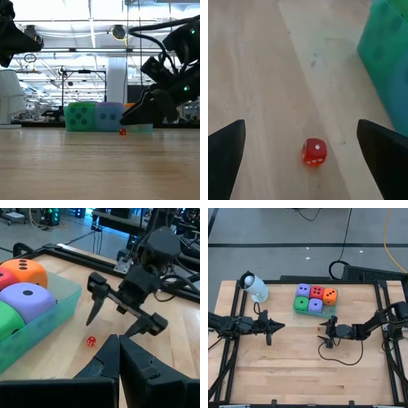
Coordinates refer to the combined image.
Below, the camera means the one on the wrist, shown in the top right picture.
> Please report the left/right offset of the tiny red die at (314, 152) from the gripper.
1.1 centimeters right
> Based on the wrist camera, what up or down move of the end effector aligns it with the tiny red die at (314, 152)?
2.4 centimeters down
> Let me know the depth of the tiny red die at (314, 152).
About 12.7 centimeters
